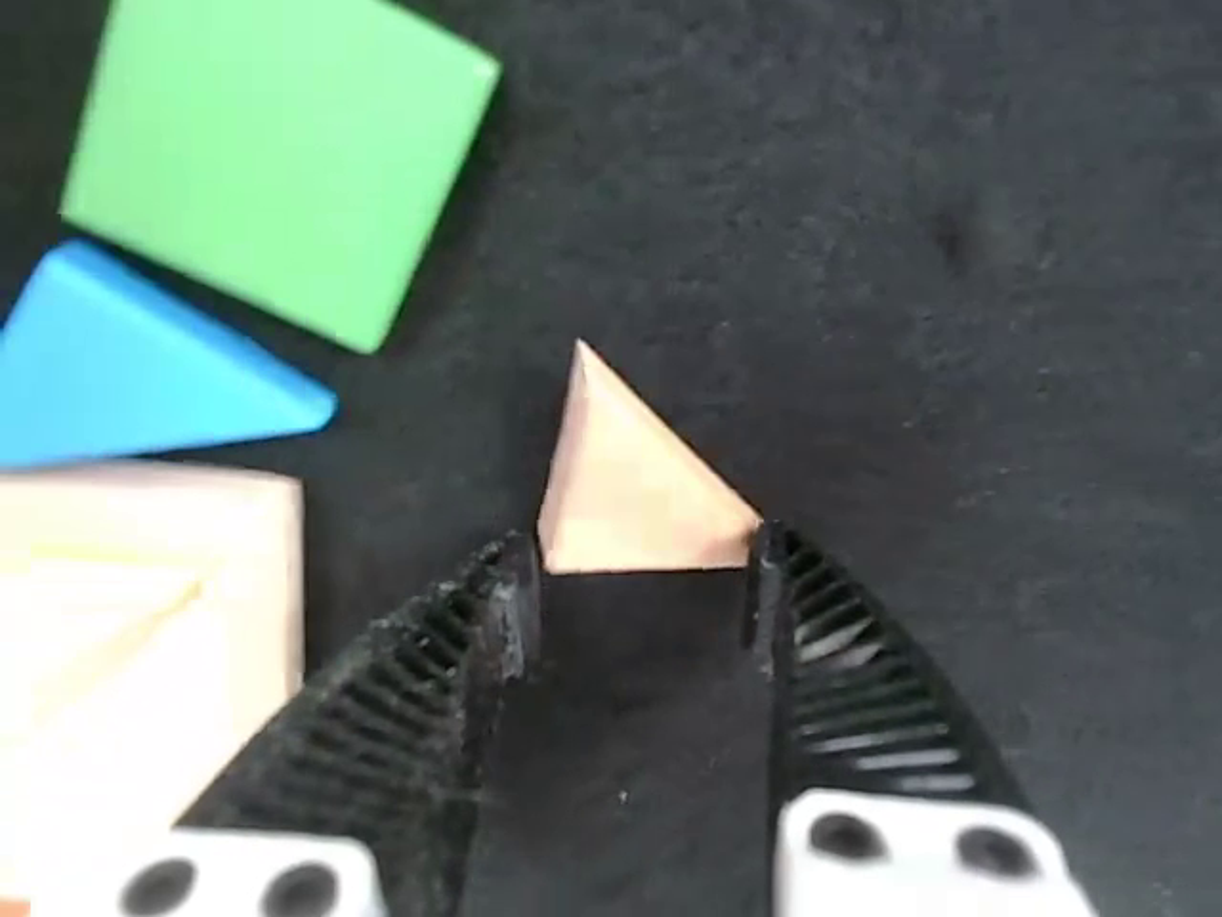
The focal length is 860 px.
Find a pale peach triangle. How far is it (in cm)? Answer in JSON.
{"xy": [631, 490], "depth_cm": 12.2}
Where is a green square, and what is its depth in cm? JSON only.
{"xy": [277, 165], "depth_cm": 9.7}
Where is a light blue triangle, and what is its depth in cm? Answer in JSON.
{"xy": [144, 365], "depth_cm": 10.8}
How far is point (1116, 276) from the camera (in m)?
0.125
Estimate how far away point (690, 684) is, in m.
0.150
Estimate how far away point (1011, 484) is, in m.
0.139
